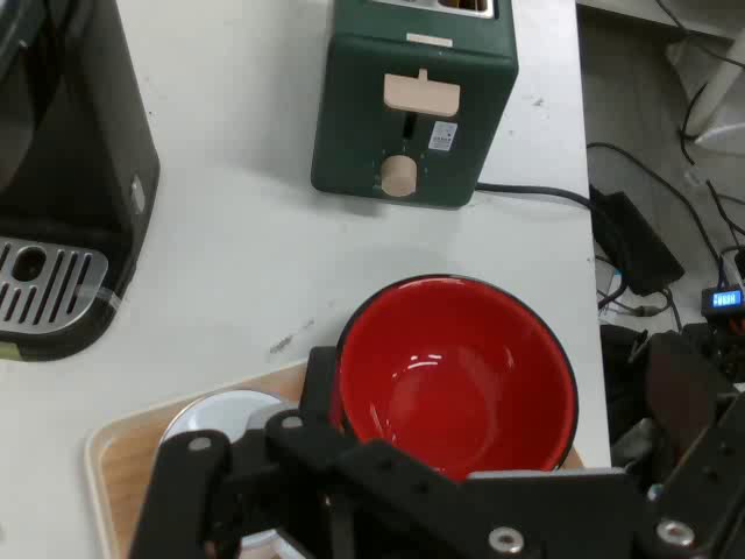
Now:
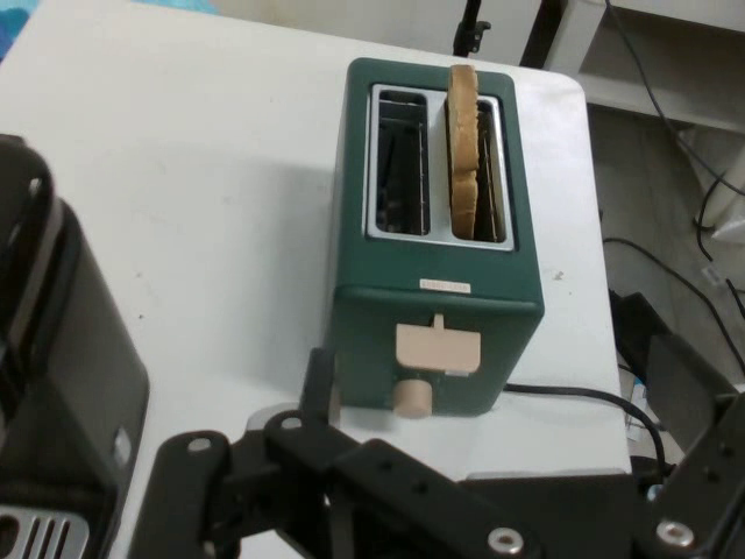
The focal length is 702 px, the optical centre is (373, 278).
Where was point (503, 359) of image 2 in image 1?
[480, 127]
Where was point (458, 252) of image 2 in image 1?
[442, 16]
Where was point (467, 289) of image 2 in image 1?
[449, 43]
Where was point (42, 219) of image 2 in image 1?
out of view
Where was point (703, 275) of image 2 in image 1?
[685, 178]
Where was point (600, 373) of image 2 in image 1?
[570, 180]
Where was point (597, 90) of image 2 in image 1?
out of view
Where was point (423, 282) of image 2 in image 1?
[409, 35]
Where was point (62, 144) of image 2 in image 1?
out of view
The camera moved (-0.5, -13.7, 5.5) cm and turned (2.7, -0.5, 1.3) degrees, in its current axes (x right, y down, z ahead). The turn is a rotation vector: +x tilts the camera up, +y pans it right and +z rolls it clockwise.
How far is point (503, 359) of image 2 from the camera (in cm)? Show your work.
Match in image 1: (480, 127)
Lens distortion: small
Without the rotation = (480, 127) rotated by (-2.7, 0.5, -1.3) degrees = (482, 159)
Parallax in y = 159 - 359 = -200 px
Pixels from centre = 159 - 278 = -119 px
Depth = (focal length × move down - pixels from centre × move ahead) / parallax = (702 × (-13.7) - (-119) × 5.5) / (-200) = (-9617.4 - (-654.5)) / (-200) = -8962.9 / (-200) = 44.8 cm
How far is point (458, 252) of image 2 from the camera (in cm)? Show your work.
Match in image 1: (442, 16)
Lens distortion: small
Without the rotation = (442, 16) rotated by (-2.7, 0.5, -1.3) degrees = (442, 51)
Parallax in y = 51 - 252 = -201 px
Pixels from centre = 51 - 278 = -227 px
Depth = (focal length × move down - pixels from centre × move ahead) / parallax = (702 × (-13.7) - (-227) × 5.5) / (-201) = (-9617.4 - (-1248.5)) / (-201) = -8368.9 / (-201) = 41.6 cm
